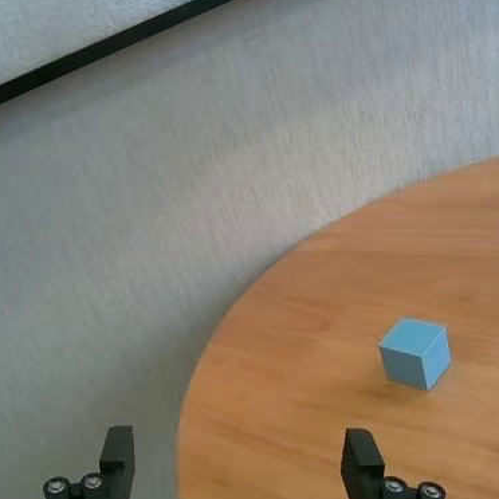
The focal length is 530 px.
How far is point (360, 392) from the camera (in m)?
0.354
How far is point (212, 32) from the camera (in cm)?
45.9
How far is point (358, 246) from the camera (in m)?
0.511
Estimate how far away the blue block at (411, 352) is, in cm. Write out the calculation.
True size ≈ 4.8 cm
Opposite edges: (380, 344), (450, 362)
Size in pixels = √((450 - 380)² + (362 - 344)²) = 72 px
Depth = focal length · true size / size in pixels = 530 · 4.8 / 72 = 35.3 cm
